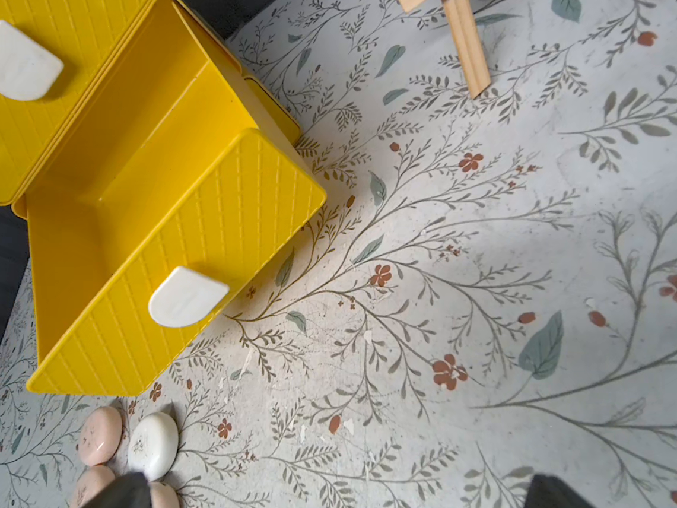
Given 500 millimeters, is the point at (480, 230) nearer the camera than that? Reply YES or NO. YES.
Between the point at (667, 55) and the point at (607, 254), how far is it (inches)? Between the point at (607, 254) and the point at (667, 55), the distance is 4.4 inches.
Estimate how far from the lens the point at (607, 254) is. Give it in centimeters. The point at (607, 254) lies at roughly 20.2 centimeters from the camera.
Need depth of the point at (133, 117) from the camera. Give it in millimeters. Along the camera's viewing axis, the point at (133, 117) is 340 millimeters out.
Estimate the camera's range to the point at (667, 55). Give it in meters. The distance from the camera to the point at (667, 55) is 0.221 meters.
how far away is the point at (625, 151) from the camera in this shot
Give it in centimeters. Along the camera's viewing axis, the point at (625, 151) is 21.6 centimeters out.
